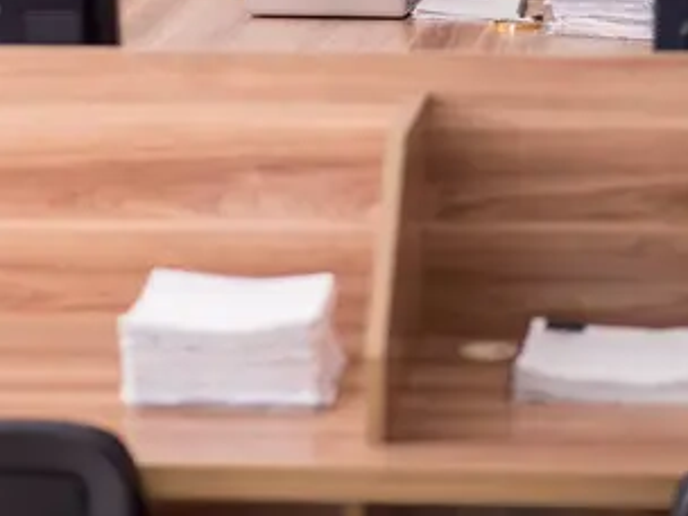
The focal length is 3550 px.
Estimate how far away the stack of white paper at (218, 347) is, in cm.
358.9
